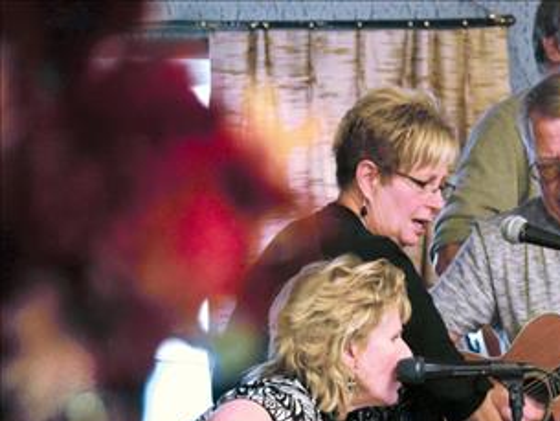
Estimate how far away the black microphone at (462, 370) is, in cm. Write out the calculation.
Opposite edges: (395, 370), (543, 370)
True span across the line of sight ~ 26.8 cm
Span in pixels = 543 - 395 = 148 px
Focal length ~ 3570 px
Depth = focal length * true span / span in pixels = 3570 * 26.8 / 148 = 646.5 cm
